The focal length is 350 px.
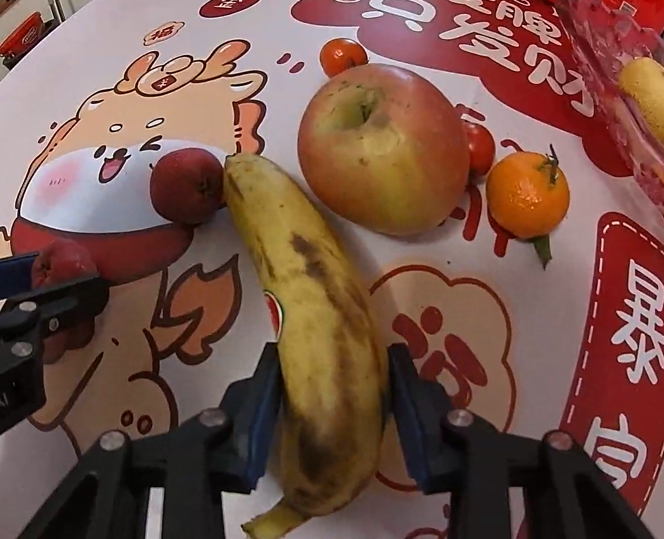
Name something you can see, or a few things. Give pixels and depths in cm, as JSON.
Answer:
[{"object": "spotted banana", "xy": [321, 326], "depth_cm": 9.8}, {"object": "big apple", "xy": [384, 148], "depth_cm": 9.8}, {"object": "mandarin", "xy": [527, 194], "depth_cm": 12.0}]

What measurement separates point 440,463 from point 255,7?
32.1 cm

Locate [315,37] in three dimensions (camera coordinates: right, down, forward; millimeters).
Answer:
(-12, -162, 201)

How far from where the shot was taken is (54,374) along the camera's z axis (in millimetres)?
121

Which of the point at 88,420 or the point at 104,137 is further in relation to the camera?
the point at 104,137

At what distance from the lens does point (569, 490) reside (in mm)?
48

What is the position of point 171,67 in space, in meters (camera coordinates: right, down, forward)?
(-0.115, -0.143, 0.194)

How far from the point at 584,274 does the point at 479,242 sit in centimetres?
6.2

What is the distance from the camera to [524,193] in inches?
4.77

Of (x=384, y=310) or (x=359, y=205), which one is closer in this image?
(x=359, y=205)

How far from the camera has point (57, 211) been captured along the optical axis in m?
0.153

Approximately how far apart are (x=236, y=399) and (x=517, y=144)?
0.614 feet

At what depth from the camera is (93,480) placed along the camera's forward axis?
0.051 meters

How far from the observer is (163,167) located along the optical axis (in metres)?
0.124

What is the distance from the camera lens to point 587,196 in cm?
15.5

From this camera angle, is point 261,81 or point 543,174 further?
point 261,81

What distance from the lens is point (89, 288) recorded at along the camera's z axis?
0.116 m

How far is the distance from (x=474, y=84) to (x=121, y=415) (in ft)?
0.868
